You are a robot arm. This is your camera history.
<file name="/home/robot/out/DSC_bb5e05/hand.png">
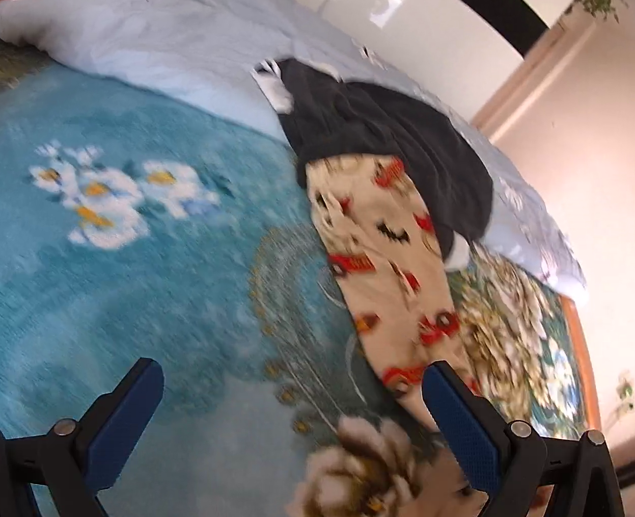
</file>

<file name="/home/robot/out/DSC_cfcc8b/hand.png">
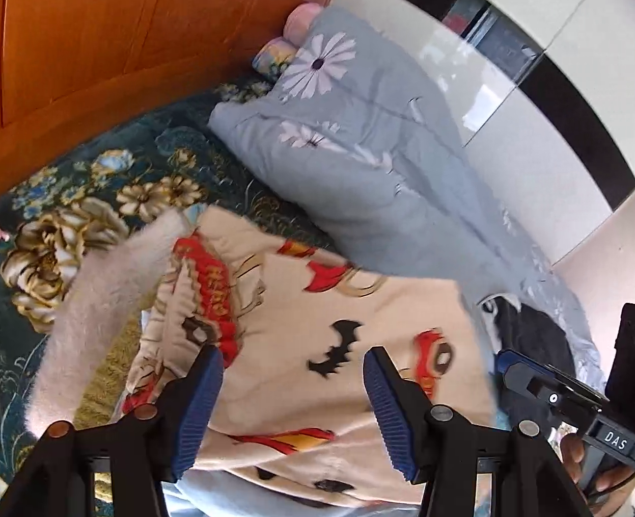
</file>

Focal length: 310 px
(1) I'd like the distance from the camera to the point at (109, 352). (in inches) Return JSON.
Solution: {"result_in": 6.4}
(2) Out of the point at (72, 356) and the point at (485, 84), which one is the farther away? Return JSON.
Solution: {"result": "point at (485, 84)"}
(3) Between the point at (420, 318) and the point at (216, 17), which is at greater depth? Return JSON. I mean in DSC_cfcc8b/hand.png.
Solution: {"result": "point at (216, 17)"}
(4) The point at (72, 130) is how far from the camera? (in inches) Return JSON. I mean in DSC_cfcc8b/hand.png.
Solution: {"result_in": 15.3}
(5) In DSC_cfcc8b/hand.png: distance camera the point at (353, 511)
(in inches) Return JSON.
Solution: {"result_in": 5.0}
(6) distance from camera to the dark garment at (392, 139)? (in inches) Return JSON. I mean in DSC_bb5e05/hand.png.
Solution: {"result_in": 17.9}
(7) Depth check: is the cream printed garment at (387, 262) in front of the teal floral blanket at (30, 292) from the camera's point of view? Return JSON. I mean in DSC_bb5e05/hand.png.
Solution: {"result": false}
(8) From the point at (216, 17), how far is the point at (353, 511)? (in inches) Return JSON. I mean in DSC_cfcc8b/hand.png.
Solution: {"result_in": 31.2}
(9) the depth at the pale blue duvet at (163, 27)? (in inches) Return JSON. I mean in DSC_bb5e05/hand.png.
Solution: {"result_in": 13.9}
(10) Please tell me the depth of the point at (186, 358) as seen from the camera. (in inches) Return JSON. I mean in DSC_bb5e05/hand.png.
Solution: {"result_in": 8.2}
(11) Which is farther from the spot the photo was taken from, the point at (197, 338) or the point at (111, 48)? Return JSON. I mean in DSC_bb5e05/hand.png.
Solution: {"result": "point at (111, 48)"}
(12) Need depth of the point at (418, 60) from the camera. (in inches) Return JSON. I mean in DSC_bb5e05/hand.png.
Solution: {"result_in": 53.9}
